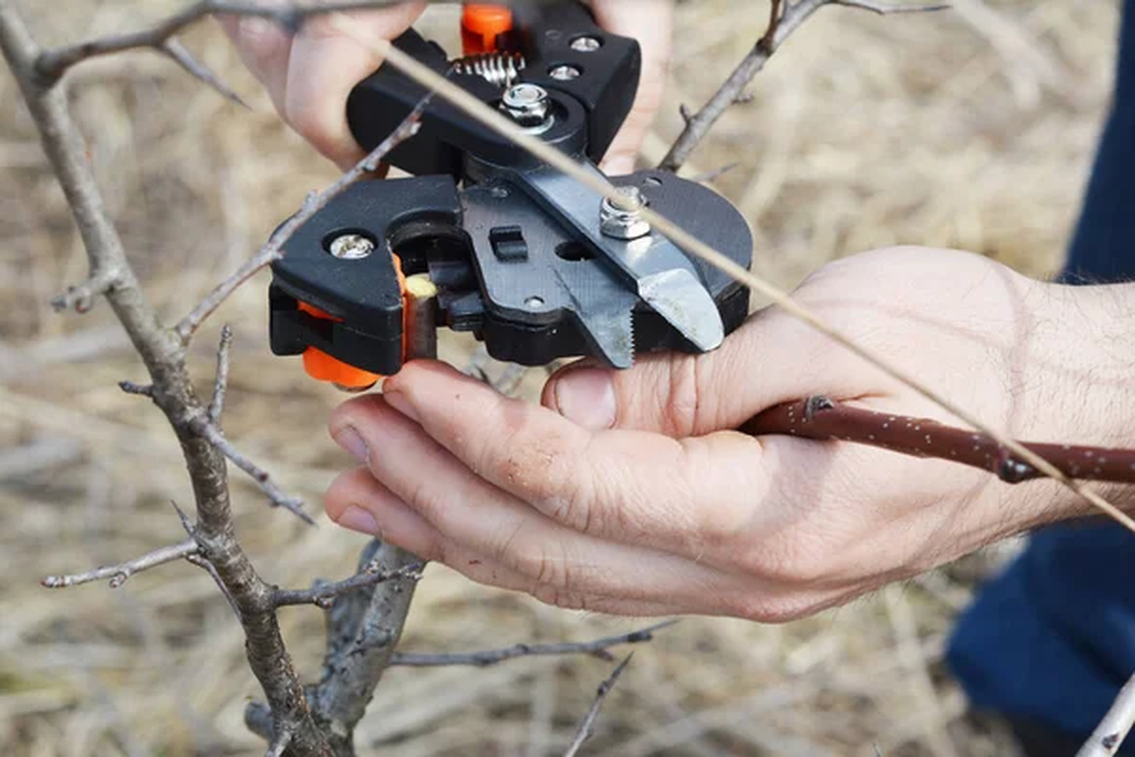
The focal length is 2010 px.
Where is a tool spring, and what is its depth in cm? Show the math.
Position in the image: (492, 67)
Endpoints: (453, 65), (523, 69)
Size in pixels = sqrt((523 - 453)^2 + (69 - 65)^2) = 70 px
True size ≈ 1.8 cm
Distance = focal length * true size / size in pixels = 2010 * 1.8 / 70 = 51.7 cm
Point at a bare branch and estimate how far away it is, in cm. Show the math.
Position in the image: (526, 651)
Endpoints: (390, 663), (674, 621)
Size in pixels = sqrt((674 - 390)^2 + (663 - 621)^2) = 287 px
True size ≈ 7.4 cm
Distance = focal length * true size / size in pixels = 2010 * 7.4 / 287 = 51.8 cm
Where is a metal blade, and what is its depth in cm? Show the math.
Position in the image: (634, 258)
Endpoints: (532, 171), (723, 335)
Size in pixels = sqrt((723 - 532)^2 + (335 - 171)^2) = 252 px
True size ≈ 5.7 cm
Distance = focal length * true size / size in pixels = 2010 * 5.7 / 252 = 45.5 cm
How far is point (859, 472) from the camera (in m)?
0.455
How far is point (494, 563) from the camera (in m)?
0.477
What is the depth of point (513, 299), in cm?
44.5
